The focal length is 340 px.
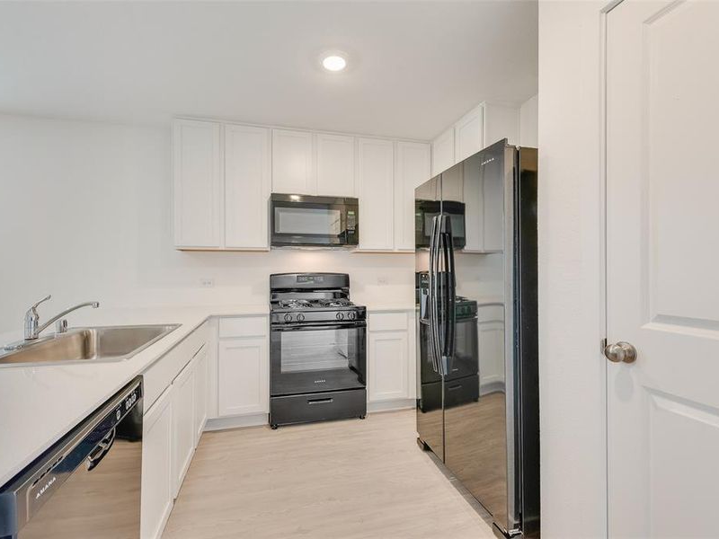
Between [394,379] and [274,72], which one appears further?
[394,379]

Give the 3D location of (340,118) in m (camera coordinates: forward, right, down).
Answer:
(2.80, -0.16, -1.24)

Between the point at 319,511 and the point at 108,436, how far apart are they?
1.19 meters

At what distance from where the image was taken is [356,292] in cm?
346

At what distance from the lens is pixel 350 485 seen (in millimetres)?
1981

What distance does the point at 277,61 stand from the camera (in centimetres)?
202

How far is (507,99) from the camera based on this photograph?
2.48 metres

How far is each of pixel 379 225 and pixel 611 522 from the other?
2494 millimetres

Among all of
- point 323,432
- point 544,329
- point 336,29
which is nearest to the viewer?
point 544,329

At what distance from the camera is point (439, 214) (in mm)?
2034

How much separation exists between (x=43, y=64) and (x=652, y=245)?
10.4 ft

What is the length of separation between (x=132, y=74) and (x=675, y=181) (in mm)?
2792

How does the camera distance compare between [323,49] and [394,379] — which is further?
[394,379]

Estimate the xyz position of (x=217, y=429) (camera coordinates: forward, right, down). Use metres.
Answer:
(2.66, -1.13, 1.26)

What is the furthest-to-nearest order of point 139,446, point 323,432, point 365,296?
point 365,296 → point 323,432 → point 139,446

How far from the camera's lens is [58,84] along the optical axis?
224 centimetres

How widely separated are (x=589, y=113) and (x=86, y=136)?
11.8 feet

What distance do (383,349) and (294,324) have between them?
2.65 ft

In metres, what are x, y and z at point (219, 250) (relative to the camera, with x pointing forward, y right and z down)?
(2.95, -1.22, -0.17)

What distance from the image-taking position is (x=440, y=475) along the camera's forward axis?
2.09 metres

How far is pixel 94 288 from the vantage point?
2870 millimetres

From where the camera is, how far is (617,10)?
1187mm

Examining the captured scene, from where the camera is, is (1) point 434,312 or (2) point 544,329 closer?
(2) point 544,329
